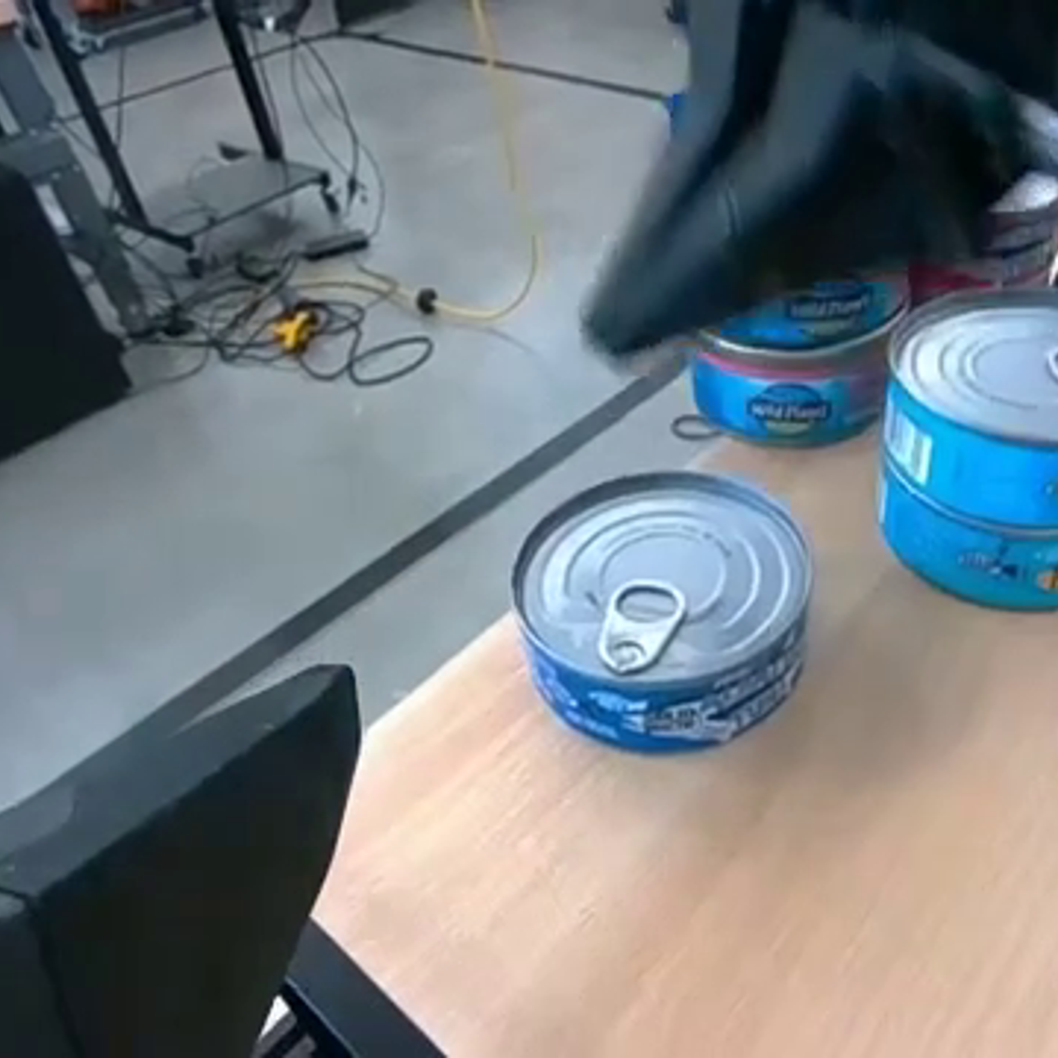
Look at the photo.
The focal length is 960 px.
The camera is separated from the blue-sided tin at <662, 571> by 272 mm.
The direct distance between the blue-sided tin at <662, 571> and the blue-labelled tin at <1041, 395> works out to 116 mm.
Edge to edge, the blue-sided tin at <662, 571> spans 79 mm.
